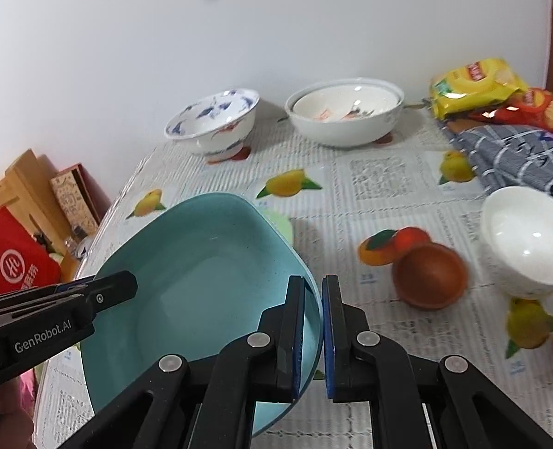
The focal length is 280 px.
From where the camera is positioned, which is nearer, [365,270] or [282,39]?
[365,270]

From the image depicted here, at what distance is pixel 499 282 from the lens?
0.189 meters

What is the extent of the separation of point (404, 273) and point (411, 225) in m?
0.082

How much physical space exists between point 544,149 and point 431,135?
0.198m

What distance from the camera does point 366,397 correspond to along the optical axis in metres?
0.064

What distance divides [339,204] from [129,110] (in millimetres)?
550

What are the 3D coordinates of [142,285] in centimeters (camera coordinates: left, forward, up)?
(8.7, 16.6, -3.9)

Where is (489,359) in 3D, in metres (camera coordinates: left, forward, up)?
(-0.176, 0.172, -0.120)

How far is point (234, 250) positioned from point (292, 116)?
309mm

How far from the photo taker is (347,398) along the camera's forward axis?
64 millimetres

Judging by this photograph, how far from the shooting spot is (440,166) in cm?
34.9

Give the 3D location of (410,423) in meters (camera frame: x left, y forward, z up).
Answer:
(-0.026, 0.043, -0.042)

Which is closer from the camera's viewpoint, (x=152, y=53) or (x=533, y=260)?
(x=533, y=260)

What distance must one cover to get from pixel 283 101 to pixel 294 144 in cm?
13.2

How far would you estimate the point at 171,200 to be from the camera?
0.446m

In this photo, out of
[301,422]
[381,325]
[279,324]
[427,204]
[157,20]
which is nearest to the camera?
[279,324]

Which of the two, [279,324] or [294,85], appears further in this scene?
[294,85]

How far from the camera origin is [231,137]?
1.447ft

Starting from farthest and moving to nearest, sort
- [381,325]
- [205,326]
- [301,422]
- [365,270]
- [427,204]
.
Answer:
[427,204] > [365,270] > [381,325] > [301,422] > [205,326]

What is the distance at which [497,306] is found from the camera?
0.201m

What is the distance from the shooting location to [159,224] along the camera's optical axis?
6.62 inches

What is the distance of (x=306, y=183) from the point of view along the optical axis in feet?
1.256

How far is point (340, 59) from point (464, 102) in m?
0.246
